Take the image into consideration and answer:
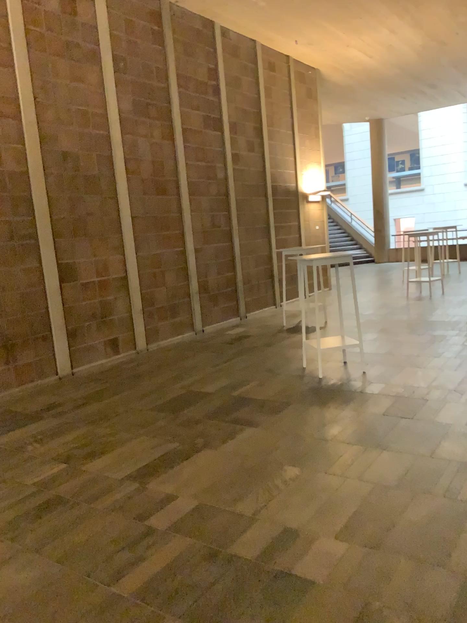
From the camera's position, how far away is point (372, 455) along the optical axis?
3.28 m

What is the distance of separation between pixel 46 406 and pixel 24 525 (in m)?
2.06

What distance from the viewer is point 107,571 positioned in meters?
2.34

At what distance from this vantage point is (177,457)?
3.50 metres

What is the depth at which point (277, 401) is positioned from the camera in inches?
175

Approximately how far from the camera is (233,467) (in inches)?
129

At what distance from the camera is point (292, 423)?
3928 millimetres

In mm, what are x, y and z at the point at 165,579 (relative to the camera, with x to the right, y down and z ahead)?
(-299, 1168, 2256)

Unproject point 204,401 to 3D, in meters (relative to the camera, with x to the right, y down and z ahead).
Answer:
(-0.27, 0.81, 4.61)

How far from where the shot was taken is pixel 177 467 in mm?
3348

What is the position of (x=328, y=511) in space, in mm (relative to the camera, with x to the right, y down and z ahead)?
(484, 1037, 2682)

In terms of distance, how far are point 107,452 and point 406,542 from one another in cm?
213

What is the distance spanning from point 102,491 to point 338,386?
237 cm

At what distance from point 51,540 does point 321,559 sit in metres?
1.35

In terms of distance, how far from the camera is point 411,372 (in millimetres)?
4859

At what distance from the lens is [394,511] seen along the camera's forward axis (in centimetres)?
263

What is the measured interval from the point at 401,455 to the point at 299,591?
140 cm
